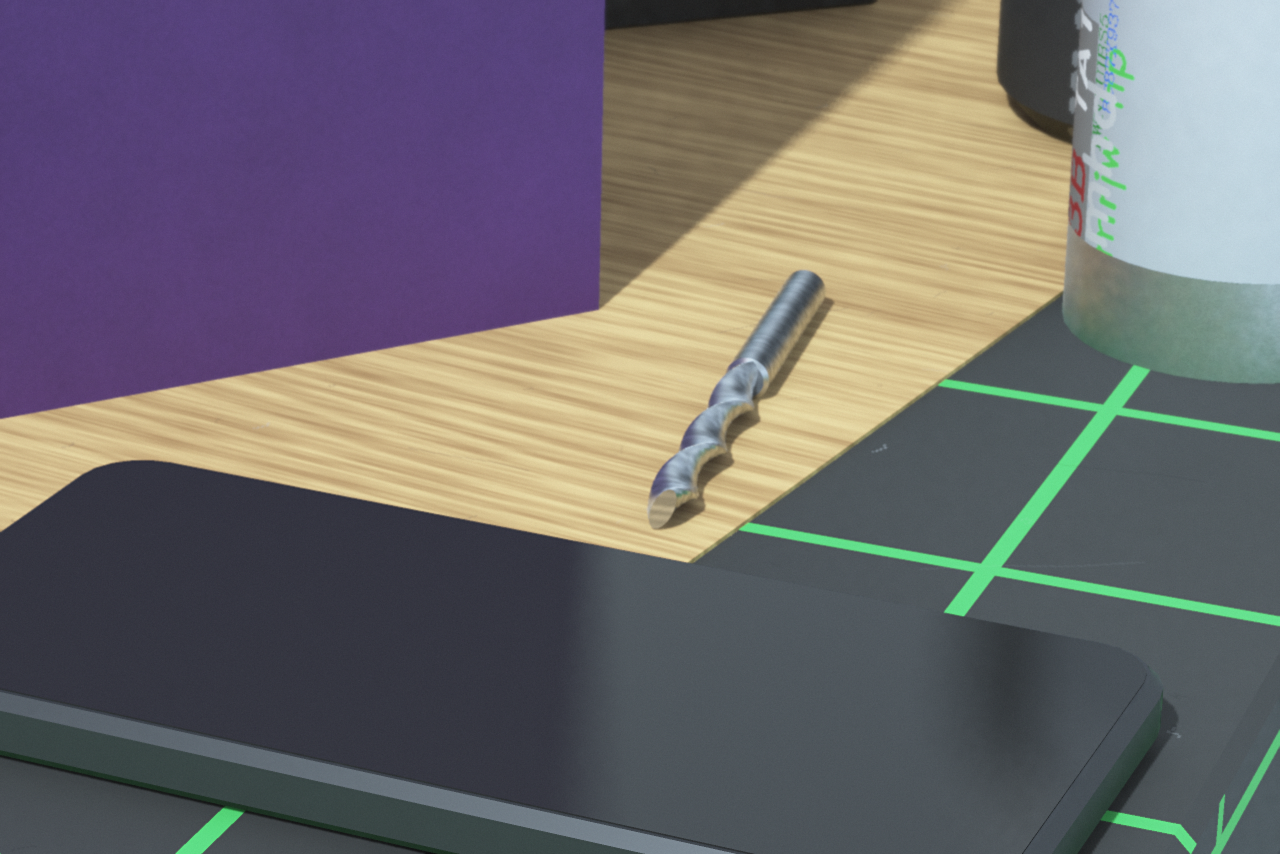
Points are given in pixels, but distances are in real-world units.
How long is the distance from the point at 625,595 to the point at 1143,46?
0.13 meters

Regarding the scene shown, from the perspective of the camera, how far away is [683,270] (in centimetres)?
61.5

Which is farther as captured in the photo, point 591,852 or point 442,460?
point 442,460

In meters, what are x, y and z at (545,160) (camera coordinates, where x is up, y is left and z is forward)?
(0.038, 0.013, 0.586)

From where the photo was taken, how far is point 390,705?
0.46m

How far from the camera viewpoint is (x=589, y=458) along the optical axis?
0.55 metres

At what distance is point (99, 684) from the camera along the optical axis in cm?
46.4

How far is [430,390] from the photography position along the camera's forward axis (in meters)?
0.57

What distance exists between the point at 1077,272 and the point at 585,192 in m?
0.07

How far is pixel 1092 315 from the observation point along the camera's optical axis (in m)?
0.59

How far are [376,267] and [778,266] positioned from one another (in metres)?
0.07

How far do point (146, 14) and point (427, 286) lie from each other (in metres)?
0.06

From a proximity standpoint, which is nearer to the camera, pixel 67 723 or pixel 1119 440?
pixel 67 723

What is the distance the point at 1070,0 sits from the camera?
0.66 meters

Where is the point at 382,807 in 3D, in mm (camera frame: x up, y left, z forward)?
(-41, 28, 445)

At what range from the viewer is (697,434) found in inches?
21.46

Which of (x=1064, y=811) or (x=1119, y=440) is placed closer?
(x=1064, y=811)

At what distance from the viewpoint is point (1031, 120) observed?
0.69m

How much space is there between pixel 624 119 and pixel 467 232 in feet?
0.34

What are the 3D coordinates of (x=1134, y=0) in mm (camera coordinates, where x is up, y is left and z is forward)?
(59, -68, 568)
